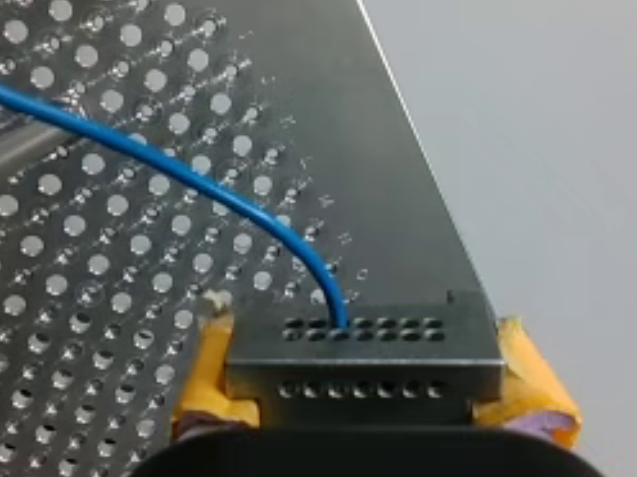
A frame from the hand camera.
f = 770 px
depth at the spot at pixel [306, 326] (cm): 12.0
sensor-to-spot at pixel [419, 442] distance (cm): 8.5
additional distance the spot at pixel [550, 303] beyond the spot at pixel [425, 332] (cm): 35.2
